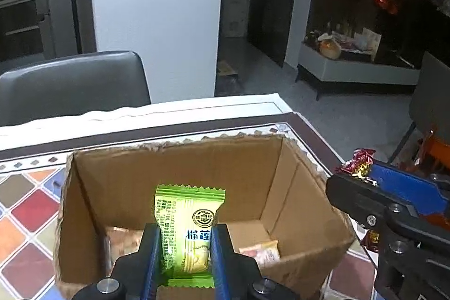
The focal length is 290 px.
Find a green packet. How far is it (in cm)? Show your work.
Position in the image: (187, 232)
Endpoints: (183, 286), (190, 186)
Size in the image = √((190 - 183)² + (286 - 186)²) = 100 px
Actual size ≈ 4.3 cm
Depth = focal length · actual size / size in the image = 290 · 4.3 / 100 = 12.5 cm
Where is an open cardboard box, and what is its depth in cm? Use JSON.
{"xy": [301, 197], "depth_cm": 28.4}
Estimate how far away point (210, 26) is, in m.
1.288
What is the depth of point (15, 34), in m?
2.659
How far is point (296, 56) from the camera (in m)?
2.437
